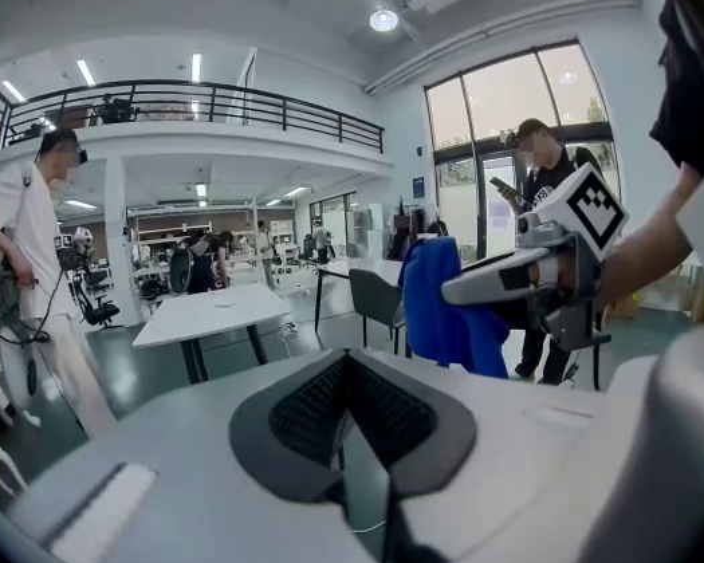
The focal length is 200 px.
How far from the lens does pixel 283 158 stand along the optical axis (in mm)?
2959

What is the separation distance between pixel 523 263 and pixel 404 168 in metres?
4.965

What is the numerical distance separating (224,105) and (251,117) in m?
0.522

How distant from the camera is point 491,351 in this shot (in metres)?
0.160

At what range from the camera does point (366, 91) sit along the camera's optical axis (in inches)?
152.28

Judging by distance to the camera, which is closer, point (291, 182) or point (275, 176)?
point (275, 176)

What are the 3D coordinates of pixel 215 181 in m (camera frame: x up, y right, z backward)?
(2.249, -3.207, -3.788)

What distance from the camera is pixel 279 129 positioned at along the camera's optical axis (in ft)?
9.633

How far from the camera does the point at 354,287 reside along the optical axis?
1540 millimetres

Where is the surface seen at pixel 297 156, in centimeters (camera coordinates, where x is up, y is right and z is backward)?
(220.7, -98.3, -308.4)

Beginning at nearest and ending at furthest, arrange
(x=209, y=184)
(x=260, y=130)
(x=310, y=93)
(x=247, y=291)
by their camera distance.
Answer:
(x=247, y=291) → (x=260, y=130) → (x=310, y=93) → (x=209, y=184)

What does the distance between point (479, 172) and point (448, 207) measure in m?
0.979

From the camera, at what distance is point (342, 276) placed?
5.627 ft

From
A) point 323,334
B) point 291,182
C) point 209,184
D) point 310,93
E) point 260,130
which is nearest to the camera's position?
point 323,334

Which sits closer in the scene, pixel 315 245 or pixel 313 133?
pixel 313 133

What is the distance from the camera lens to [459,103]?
3.040 metres

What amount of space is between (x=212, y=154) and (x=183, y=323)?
2958 mm

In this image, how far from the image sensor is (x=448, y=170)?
12.351ft

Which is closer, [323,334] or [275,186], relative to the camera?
[323,334]

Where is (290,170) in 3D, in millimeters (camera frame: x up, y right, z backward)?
(2518, -1427, -4082)

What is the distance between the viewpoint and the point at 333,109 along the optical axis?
11.453 feet

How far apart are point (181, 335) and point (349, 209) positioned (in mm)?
5518

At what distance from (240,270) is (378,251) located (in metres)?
3.090
